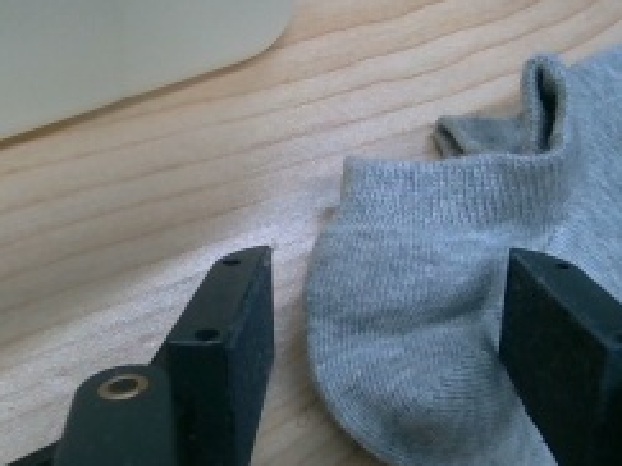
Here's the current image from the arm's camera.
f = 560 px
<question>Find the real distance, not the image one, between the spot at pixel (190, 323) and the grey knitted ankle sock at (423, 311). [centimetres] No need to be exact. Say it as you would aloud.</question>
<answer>eight centimetres</answer>
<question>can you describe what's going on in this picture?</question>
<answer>a grey knitted item with a ribbed edge lies crumpled on pale wood, between two dark gripper fingers. part of a smooth white object with a rounded corner shows at the top left.</answer>
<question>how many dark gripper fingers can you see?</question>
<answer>two</answer>
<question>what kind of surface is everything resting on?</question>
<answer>light wood with visible grain</answer>
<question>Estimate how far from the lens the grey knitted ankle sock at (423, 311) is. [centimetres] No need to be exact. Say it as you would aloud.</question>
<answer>fifteen centimetres</answer>
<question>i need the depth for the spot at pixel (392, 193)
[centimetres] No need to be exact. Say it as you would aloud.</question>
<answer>seventeen centimetres</answer>
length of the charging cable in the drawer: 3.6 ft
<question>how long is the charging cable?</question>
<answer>3.6 ft</answer>
